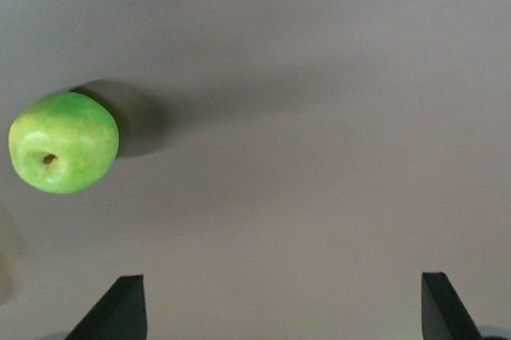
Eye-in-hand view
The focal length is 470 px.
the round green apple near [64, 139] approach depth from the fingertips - 20.3 cm
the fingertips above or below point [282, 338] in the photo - above
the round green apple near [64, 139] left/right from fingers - left 18.1 cm
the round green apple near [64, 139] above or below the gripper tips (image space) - above
